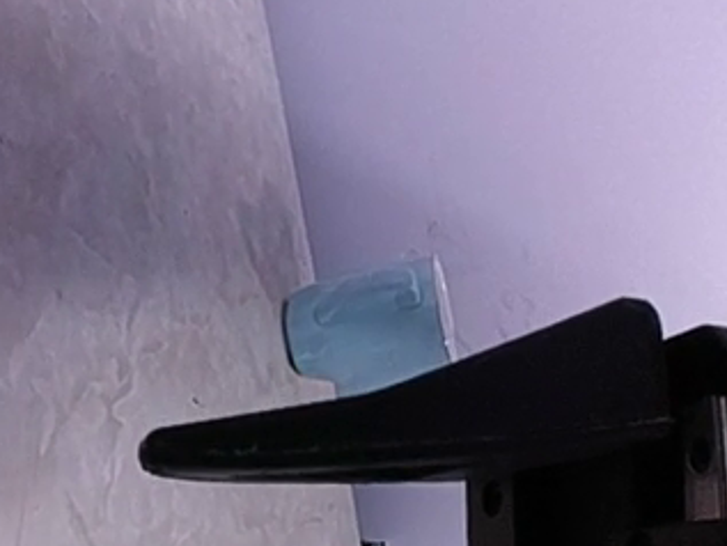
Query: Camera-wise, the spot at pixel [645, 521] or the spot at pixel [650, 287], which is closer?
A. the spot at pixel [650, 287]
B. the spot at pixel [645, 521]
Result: B. the spot at pixel [645, 521]
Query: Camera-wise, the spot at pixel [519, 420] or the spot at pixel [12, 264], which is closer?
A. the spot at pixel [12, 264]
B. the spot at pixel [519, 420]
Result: B. the spot at pixel [519, 420]
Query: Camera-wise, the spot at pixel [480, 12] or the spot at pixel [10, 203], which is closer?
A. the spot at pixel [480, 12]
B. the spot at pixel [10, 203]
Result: B. the spot at pixel [10, 203]
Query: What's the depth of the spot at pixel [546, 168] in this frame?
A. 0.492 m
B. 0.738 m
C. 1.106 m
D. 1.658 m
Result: B. 0.738 m
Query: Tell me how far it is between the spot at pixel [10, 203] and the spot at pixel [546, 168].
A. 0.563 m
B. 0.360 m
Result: A. 0.563 m
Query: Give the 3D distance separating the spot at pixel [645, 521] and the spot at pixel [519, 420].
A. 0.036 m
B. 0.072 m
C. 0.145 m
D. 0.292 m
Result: A. 0.036 m
